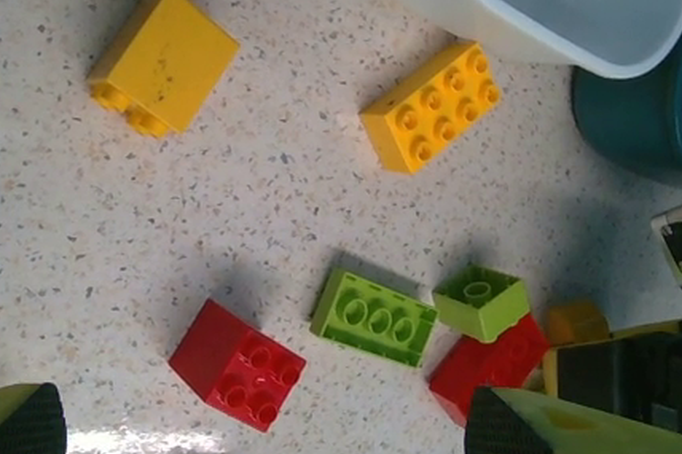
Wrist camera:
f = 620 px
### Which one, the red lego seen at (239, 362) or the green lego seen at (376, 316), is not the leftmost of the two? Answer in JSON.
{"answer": "the green lego"}

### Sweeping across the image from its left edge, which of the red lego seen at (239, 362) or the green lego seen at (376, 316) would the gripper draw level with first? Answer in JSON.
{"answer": "the red lego"}

